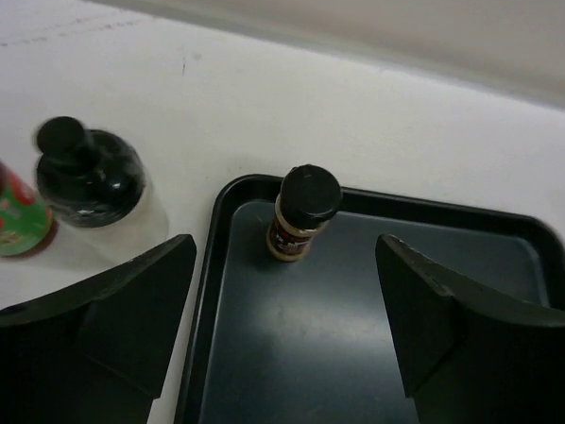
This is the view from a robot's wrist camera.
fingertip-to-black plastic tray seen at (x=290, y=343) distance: 17.9 cm
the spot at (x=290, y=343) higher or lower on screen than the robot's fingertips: lower
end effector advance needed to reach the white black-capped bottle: 5.7 cm
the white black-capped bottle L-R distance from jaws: 10.7 cm left
